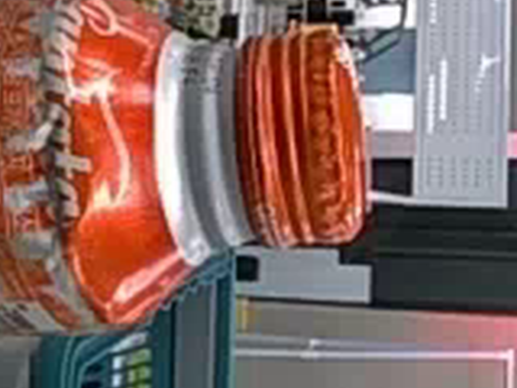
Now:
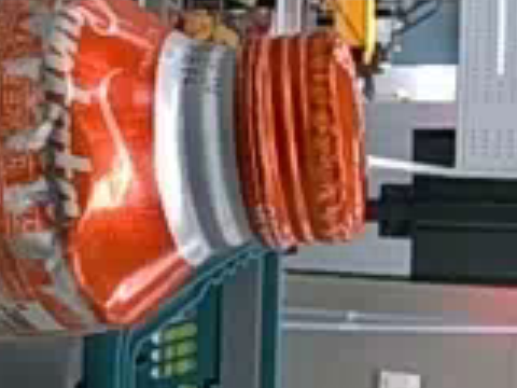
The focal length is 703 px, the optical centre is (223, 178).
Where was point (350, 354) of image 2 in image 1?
[312, 380]
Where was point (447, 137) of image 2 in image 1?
[404, 166]
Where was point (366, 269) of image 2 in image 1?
[327, 296]
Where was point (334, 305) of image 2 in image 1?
[295, 332]
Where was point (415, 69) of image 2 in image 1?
[376, 98]
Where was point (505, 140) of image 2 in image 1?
[460, 169]
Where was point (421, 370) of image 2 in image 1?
out of view
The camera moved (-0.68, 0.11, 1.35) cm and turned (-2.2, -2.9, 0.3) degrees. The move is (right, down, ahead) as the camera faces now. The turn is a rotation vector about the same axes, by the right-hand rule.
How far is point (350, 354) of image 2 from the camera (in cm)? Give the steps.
In image 1: (312, 380)
Lens distortion: small
Without the rotation = (312, 380) rotated by (2.2, 2.9, -0.3) degrees = (348, 352)
Parallax in x = 348 − 350 = -2 px, too small to triangulate
Estimated depth ≈ 223.4 cm
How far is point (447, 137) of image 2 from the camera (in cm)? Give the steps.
In image 1: (404, 166)
Lens distortion: small
Without the rotation = (404, 166) rotated by (2.2, 2.9, -0.3) degrees = (443, 138)
Parallax in x = 443 − 447 = -4 px, too small to triangulate
Estimated depth ≈ 156.4 cm
